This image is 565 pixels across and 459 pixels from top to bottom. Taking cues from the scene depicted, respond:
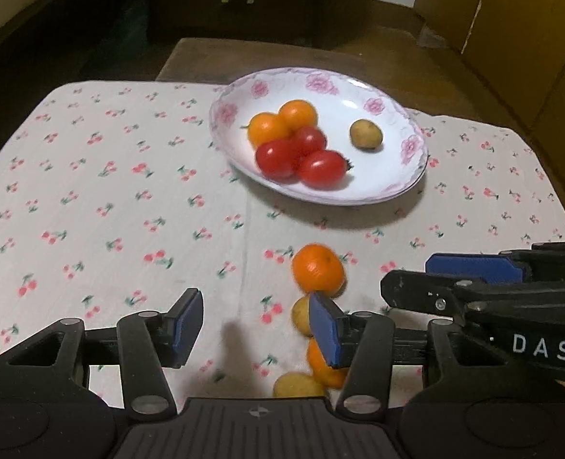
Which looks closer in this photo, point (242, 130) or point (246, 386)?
point (246, 386)

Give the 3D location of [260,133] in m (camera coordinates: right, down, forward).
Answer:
(-0.017, -0.075, 0.275)

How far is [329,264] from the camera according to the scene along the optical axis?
21.7cm

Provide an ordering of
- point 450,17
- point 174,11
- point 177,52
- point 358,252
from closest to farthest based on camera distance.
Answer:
point 358,252
point 177,52
point 174,11
point 450,17

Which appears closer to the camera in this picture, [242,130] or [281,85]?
[242,130]

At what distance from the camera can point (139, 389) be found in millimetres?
65

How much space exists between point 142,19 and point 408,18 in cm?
106.6

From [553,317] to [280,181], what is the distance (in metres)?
0.217

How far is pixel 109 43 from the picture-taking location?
29.92 inches

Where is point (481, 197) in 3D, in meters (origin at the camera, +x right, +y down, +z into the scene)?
(0.194, -0.029, 0.309)

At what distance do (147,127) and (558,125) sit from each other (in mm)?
849

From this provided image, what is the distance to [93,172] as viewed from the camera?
263mm

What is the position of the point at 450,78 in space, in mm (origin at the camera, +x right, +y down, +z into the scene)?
(592, -514, 1072)

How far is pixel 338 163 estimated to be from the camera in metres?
0.264

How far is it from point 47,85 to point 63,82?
0.187ft

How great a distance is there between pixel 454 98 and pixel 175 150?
100.2 centimetres

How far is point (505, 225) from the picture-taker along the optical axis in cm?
29.1

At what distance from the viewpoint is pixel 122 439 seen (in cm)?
5.1

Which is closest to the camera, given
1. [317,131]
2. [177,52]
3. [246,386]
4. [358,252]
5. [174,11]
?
[246,386]

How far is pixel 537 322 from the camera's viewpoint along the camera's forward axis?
83 millimetres

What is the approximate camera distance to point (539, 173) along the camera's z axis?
0.348 m

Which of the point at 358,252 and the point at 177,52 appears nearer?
the point at 358,252

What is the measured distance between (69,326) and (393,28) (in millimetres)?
1588
